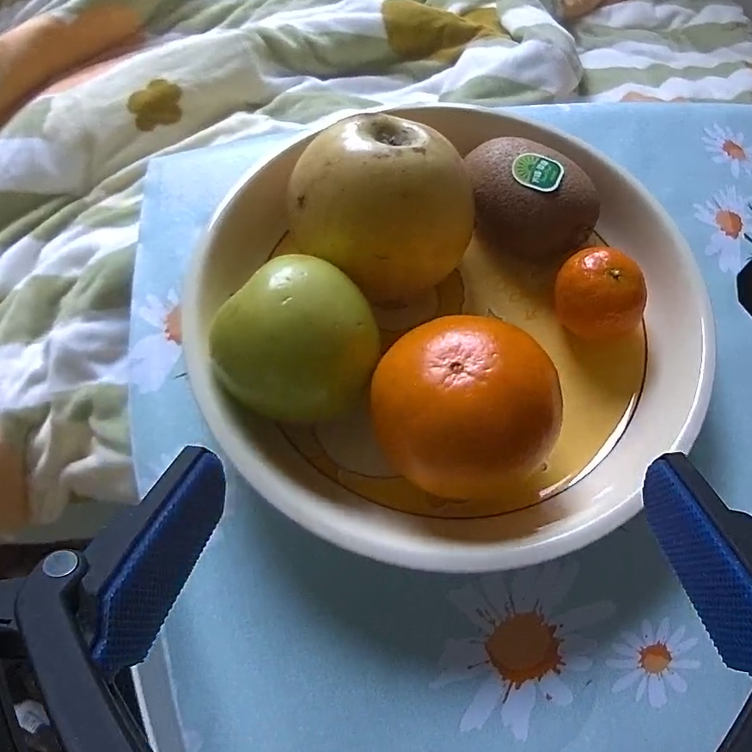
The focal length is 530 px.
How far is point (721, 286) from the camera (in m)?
0.243
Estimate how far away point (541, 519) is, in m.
0.159
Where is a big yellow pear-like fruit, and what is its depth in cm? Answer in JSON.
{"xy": [380, 210], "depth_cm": 17.2}
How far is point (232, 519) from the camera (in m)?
0.167
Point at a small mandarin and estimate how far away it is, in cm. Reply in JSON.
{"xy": [599, 291], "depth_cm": 18.8}
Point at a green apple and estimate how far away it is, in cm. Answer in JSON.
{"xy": [294, 338], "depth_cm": 14.9}
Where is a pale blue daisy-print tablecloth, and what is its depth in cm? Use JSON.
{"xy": [526, 742], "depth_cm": 13.2}
